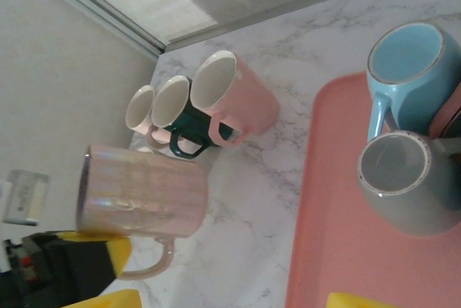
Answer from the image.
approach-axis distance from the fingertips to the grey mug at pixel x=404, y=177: 14.3 cm
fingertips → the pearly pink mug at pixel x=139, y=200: 20.8 cm
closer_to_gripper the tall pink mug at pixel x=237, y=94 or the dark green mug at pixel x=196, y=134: The tall pink mug
